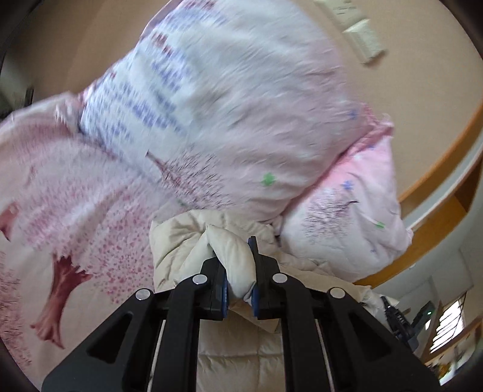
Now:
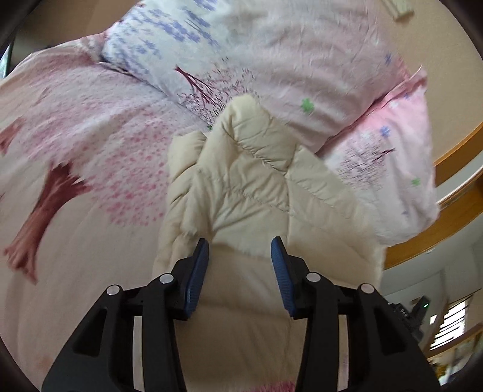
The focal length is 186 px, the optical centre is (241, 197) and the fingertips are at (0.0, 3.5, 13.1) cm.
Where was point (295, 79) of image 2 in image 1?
[257, 158]
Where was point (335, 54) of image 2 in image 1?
[298, 124]
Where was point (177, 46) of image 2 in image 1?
[147, 131]
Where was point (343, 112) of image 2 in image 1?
[305, 176]
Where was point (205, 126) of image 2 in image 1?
[176, 202]
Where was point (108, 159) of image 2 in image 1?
[99, 249]
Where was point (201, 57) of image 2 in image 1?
[169, 144]
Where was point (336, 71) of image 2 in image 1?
[298, 141]
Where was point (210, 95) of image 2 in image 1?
[179, 179]
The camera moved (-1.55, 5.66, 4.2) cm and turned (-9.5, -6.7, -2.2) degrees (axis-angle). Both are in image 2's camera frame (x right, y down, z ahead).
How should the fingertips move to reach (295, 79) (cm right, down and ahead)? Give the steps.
Same point in image 1: (257, 158)
Lens distortion: too large to triangulate
Depth: about 19.5 cm
Right of the camera: about 6.9 cm
Down from the camera: about -15.0 cm
From the fingertips = (right, down, depth) - fingertips = (6.9, -15.0, 19.5) - (0.0, 3.5, 13.1) = (6.9, -18.5, 6.4) cm
Between the fingers? no
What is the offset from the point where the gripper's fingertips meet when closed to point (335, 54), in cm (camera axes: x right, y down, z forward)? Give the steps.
Same point in image 1: (298, 124)
Lens distortion: too large to triangulate
Depth: about 17.2 cm
Right of the camera: about 13.0 cm
Down from the camera: about -19.7 cm
From the fingertips = (right, down, depth) - fingertips = (13.0, -19.7, 17.2) - (0.0, 3.5, 13.1) = (13.0, -23.2, 4.1) cm
Between the fingers? no
